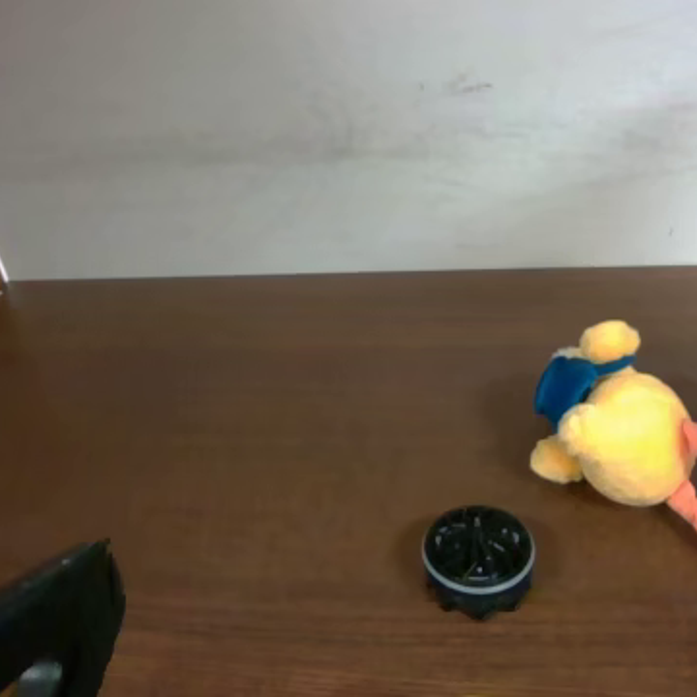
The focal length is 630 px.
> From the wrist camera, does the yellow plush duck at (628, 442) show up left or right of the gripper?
Right, no doubt.
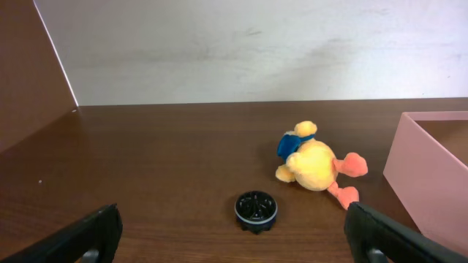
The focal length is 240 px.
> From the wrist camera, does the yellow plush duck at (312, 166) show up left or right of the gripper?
Right, no doubt.
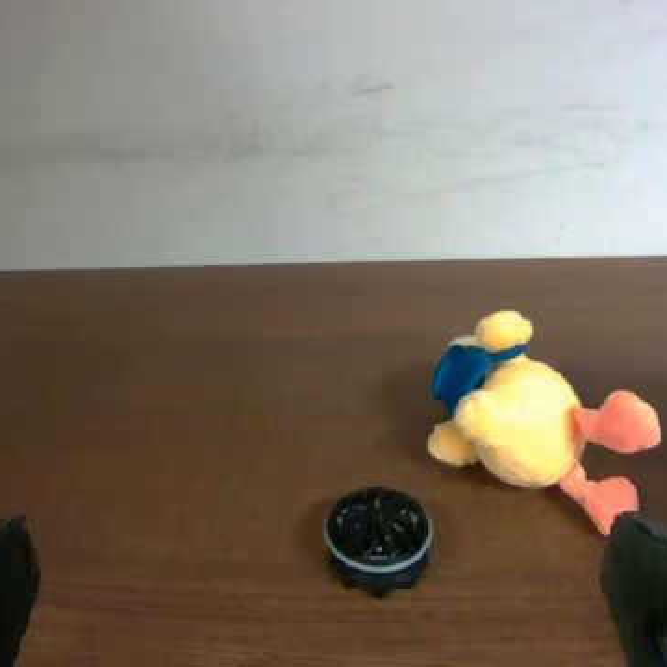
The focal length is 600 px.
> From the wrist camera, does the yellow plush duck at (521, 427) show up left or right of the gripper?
Right, no doubt.
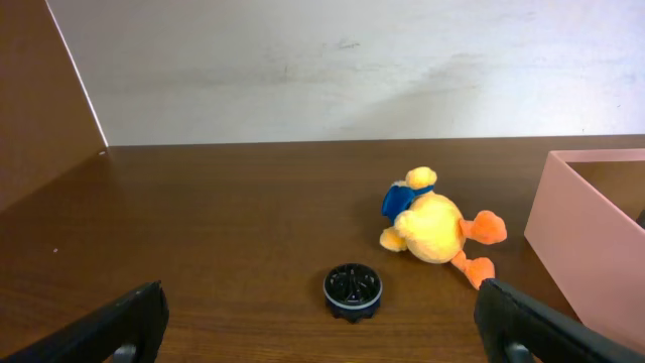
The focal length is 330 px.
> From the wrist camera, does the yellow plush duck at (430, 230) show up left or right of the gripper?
Right, no doubt.
